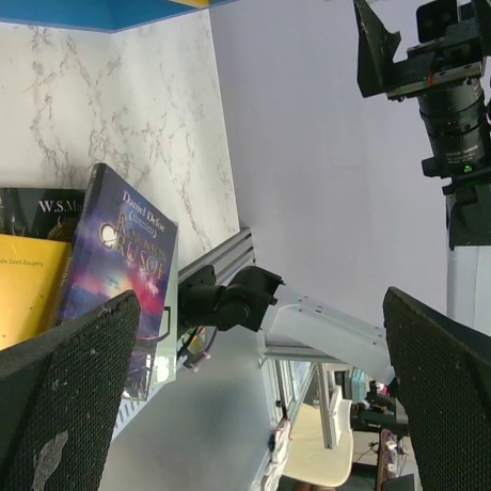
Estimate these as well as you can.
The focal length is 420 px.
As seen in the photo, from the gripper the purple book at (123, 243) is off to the left.
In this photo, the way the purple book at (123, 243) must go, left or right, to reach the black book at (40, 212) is left.
